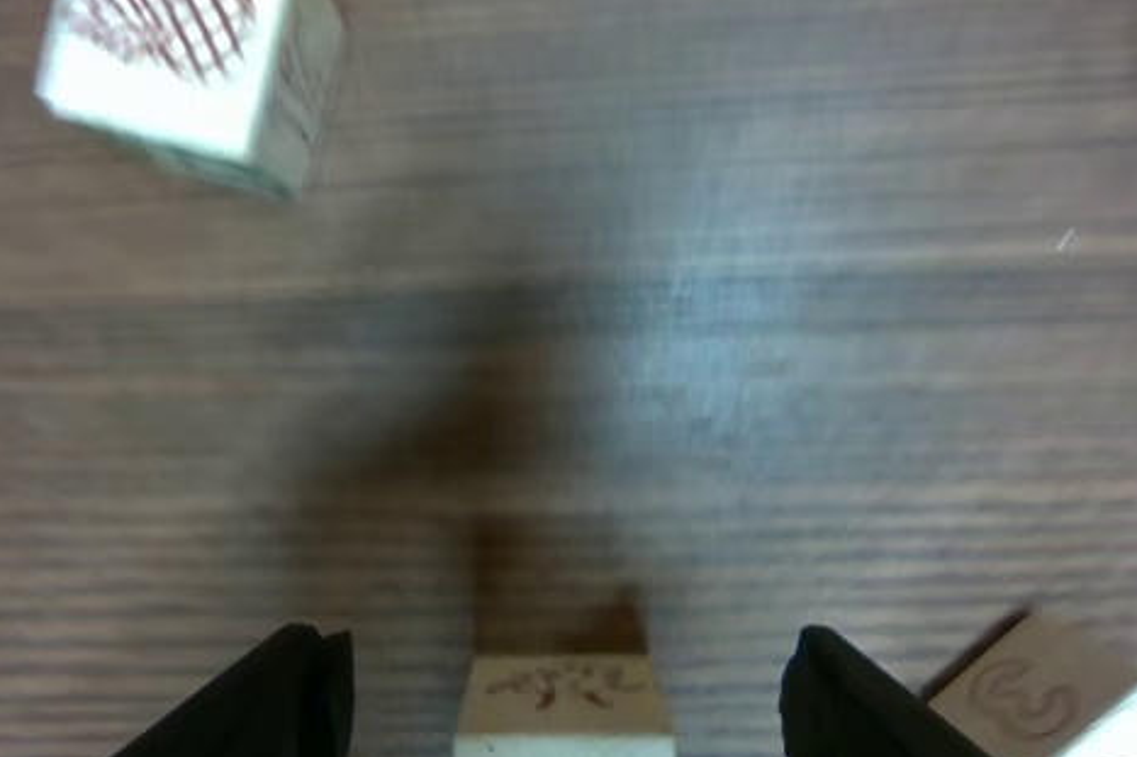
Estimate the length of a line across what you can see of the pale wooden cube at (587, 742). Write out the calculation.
Physical span ≈ 2.9 cm
Edges: (456, 742), (673, 742)
Span in the image = 673 - 456 = 217 px
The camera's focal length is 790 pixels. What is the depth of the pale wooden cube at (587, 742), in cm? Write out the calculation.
Depth = focal length · physical span / span in the image = 790 · 2.9 / 217 = 10.6 cm
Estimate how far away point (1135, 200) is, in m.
0.132
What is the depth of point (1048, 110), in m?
0.132
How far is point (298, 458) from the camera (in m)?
0.138
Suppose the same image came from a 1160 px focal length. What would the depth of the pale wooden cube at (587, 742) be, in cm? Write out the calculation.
Depth = focal length · physical span / span in the image = 1160 · 2.9 / 217 = 15.5 cm
